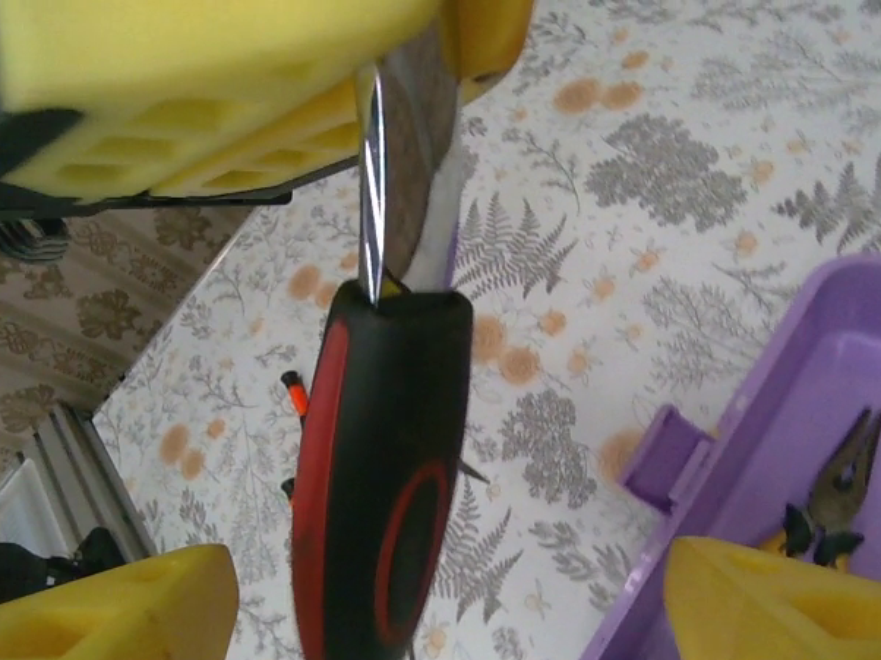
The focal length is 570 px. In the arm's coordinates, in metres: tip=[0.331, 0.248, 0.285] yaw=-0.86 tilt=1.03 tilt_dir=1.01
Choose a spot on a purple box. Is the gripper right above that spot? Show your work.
Purple box: at (836, 359)
Going straight down, the gripper lands at: (452, 568)
Error right in the picture: about 0.119 m
Error up in the picture: about 0.135 m
Picture right, in the arm's axes = (cos(yaw), sin(yaw)) = (cos(-0.86), sin(-0.86)) = (0.652, -0.758)
Picture up, in the arm's axes = (-sin(yaw), cos(yaw)) = (0.758, 0.652)
Move = error right * picture right + error up * picture up = 0.119 * (0.652, -0.758) + 0.135 * (0.758, 0.652) = (0.180, -0.002) m
Target = tip + move = (0.331, 0.248) + (0.180, -0.002) = (0.511, 0.246) m
Length of the move = sqrt(0.180^2 + (-0.002)^2) = 0.180 m
Lined up (within 0.02 m)? 0.180 >= 0.02, so no
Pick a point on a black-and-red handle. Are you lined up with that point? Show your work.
Black-and-red handle: at (384, 430)
Going straight down, the gripper lands at: (452, 568)
Error right in the picture: about 0.012 m (measured in the arm's xy plane; from this camera angle, the point appears left of the landing spot)
Error up in the picture: about 0.008 m
Picture right, in the arm's axes = (cos(yaw), sin(yaw)) = (cos(-0.86), sin(-0.86)) = (0.652, -0.758)
Picture up, in the arm's axes = (-sin(yaw), cos(yaw)) = (0.758, 0.652)
Move = error right * picture right + error up * picture up = 0.012 * (0.652, -0.758) + 0.008 * (0.758, 0.652) = (0.014, -0.004) m
Target = tip + move = (0.331, 0.248) + (0.014, -0.004) = (0.345, 0.244) m
Length of the move = sqrt(0.014^2 + (-0.004)^2) = 0.015 m
Lined up (within 0.02 m)? 0.015 < 0.02, so yes
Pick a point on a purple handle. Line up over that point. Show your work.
Purple handle: at (672, 447)
Going straight down, the gripper lands at: (452, 568)
Error right in the picture: about 0.026 m
Error up in the picture: about 0.081 m
Picture right, in the arm's axes = (cos(yaw), sin(yaw)) = (cos(-0.86), sin(-0.86)) = (0.652, -0.758)
Picture up, in the arm's axes = (-sin(yaw), cos(yaw)) = (0.758, 0.652)
Move = error right * picture right + error up * picture up = 0.026 * (0.652, -0.758) + 0.081 * (0.758, 0.652) = (0.078, 0.033) m
Target = tip + move = (0.331, 0.248) + (0.078, 0.033) = (0.409, 0.281) m
Length of the move = sqrt(0.078^2 + 0.033^2) = 0.085 m
Lined up before the move (within 0.02 m)? 0.085 >= 0.02, so no
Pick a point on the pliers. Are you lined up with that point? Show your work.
Pliers: at (839, 489)
Going straight down, the gripper lands at: (452, 568)
Error right in the picture: about 0.097 m
Error up in the picture: about 0.063 m
Picture right, in the arm's axes = (cos(yaw), sin(yaw)) = (cos(-0.86), sin(-0.86)) = (0.652, -0.758)
Picture up, in the arm's axes = (-sin(yaw), cos(yaw)) = (0.758, 0.652)
Move = error right * picture right + error up * picture up = 0.097 * (0.652, -0.758) + 0.063 * (0.758, 0.652) = (0.111, -0.032) m
Target = tip + move = (0.331, 0.248) + (0.111, -0.032) = (0.442, 0.216) m
Length of the move = sqrt(0.111^2 + (-0.032)^2) = 0.116 m
Lined up (within 0.02 m)? 0.116 >= 0.02, so no
